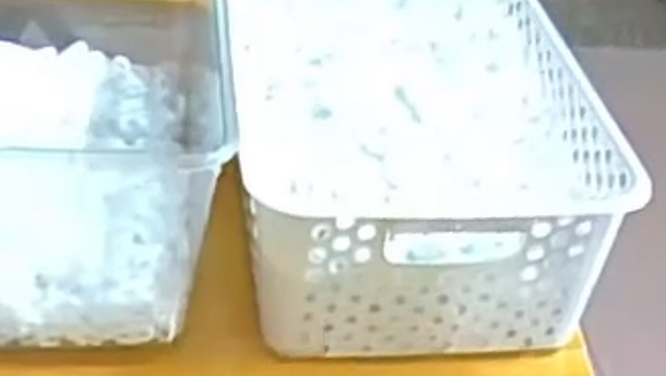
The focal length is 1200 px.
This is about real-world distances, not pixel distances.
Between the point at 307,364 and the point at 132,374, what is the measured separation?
3.63 inches

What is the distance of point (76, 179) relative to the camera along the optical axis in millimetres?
659

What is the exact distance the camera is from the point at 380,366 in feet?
2.103

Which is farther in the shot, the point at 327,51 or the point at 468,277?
the point at 327,51

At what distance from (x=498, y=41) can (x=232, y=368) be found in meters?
0.286

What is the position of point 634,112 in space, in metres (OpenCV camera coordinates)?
(0.581, -0.145, 2.305)

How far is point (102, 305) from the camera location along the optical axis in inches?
23.56

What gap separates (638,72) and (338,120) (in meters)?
1.714

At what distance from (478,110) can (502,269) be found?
12.2 cm

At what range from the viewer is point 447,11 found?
79.6 centimetres

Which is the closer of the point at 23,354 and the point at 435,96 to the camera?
the point at 23,354

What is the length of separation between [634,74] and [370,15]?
5.235 ft

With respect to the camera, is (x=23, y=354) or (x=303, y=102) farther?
(x=303, y=102)

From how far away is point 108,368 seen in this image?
613 millimetres

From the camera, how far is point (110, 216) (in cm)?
63.0

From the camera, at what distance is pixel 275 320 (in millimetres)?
623

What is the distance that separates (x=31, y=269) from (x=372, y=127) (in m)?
0.201

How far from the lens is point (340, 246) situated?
585 mm

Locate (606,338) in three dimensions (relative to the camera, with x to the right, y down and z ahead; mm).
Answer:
(522, 287, 2271)

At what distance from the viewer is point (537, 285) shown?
2.033ft

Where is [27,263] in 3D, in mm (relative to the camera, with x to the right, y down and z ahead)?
(-155, 38, 608)
